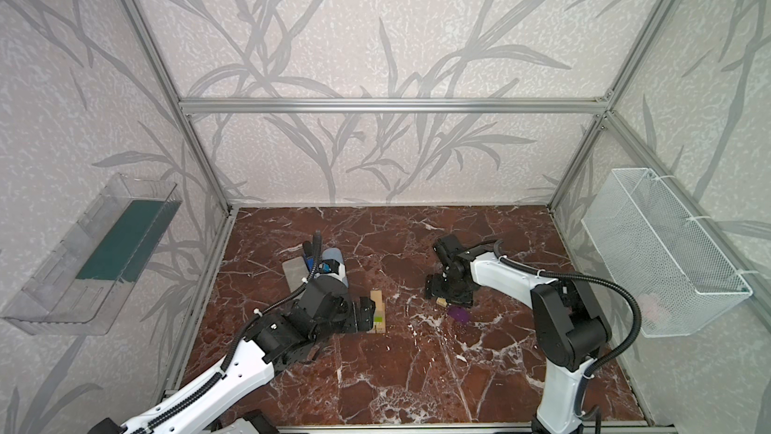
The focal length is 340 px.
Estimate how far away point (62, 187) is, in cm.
62.9
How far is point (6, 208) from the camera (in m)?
0.54
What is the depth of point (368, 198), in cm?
126.1
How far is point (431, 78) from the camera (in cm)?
93.3
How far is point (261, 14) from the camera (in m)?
0.82
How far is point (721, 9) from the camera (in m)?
0.68
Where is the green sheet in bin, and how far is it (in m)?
(123, 252), 0.639 m
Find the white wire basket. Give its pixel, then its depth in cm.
(659, 280), 80.3 cm
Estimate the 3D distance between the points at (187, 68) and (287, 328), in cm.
77.1
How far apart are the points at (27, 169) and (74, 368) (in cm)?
37.3
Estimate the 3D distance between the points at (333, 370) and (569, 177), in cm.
97.2
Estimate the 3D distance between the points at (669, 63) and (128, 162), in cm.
128.0
